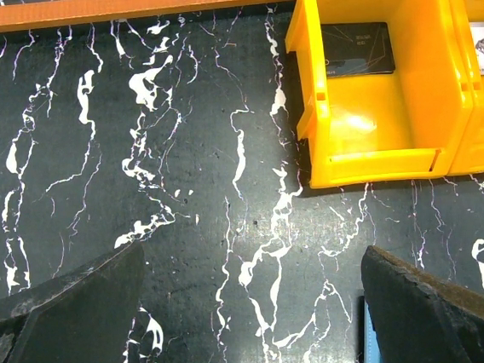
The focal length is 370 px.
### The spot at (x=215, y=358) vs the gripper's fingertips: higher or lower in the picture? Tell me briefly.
The spot at (x=215, y=358) is lower in the picture.

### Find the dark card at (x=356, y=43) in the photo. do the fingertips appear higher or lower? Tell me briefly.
In the photo, the fingertips appear lower than the dark card at (x=356, y=43).

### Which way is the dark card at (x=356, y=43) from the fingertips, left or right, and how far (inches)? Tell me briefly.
Roughly 4.0 inches to the right.

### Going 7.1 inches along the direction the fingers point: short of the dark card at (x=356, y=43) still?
yes

